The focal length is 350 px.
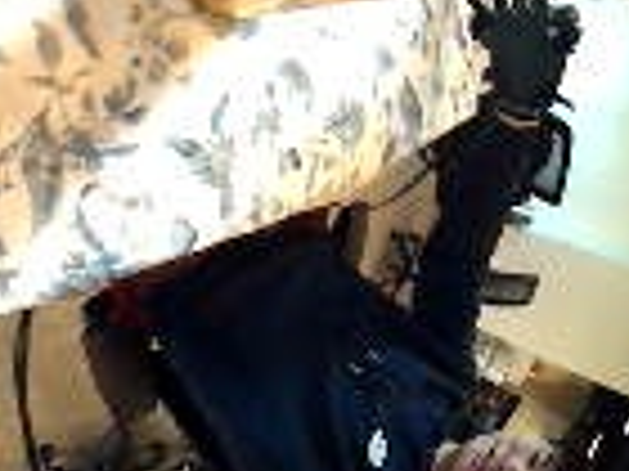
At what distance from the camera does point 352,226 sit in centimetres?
81.6

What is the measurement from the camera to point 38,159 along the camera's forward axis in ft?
0.566

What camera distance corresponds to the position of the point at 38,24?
0.136 meters

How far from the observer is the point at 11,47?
12.9cm
